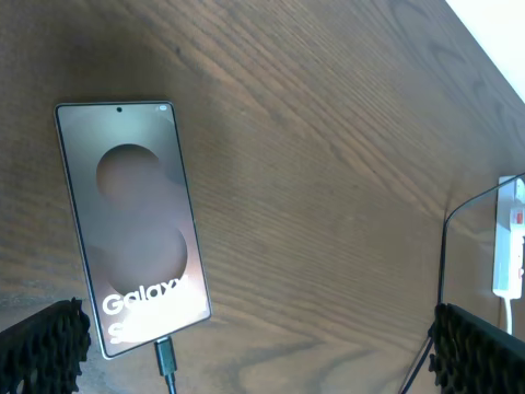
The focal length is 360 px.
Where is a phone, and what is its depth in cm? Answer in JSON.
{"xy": [118, 136], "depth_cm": 23.3}
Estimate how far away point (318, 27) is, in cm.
37.3
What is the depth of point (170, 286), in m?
0.247
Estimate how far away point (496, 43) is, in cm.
61.5
